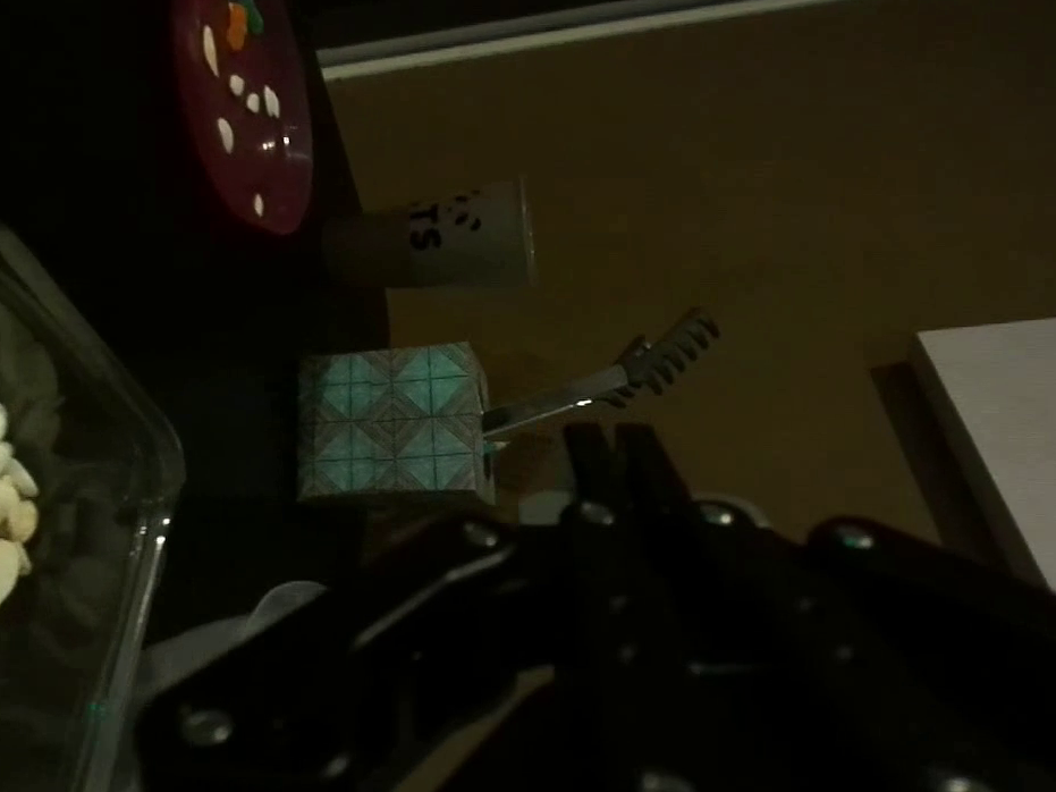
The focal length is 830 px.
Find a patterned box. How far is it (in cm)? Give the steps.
Pixel: (393, 402)
Edge pixels: (300, 423), (480, 423)
Span in the image = 480 − 300 = 180 px
Actual span ≈ 13.0 cm
Depth = focal length × actual span ÷ span in the image = 830 × 13.0 ÷ 180 = 59.9 cm
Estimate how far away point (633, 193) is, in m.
0.986
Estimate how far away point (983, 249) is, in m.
0.835
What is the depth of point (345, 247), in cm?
70.1
